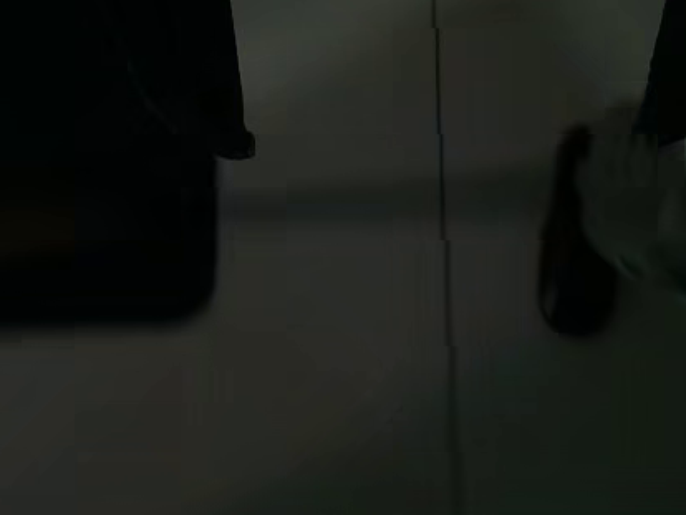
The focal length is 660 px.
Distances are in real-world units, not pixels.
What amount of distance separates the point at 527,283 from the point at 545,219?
0.06 m

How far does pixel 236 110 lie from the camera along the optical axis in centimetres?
10.1

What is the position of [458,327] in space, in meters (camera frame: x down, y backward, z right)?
(0.059, -0.562, 0.099)

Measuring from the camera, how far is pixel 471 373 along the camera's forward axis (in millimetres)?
554

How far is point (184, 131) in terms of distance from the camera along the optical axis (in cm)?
9.6

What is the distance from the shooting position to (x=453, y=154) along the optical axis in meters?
0.58

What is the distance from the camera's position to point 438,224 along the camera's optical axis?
0.58 m

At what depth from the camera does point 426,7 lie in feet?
1.97

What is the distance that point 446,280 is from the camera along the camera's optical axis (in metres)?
0.57

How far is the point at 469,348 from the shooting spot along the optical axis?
0.56 meters

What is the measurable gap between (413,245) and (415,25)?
20.7 cm

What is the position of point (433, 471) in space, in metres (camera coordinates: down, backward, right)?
(0.177, -0.548, 0.075)

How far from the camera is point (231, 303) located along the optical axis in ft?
1.97

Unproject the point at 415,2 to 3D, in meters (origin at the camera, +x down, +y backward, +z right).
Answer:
(-0.240, -0.603, 0.068)
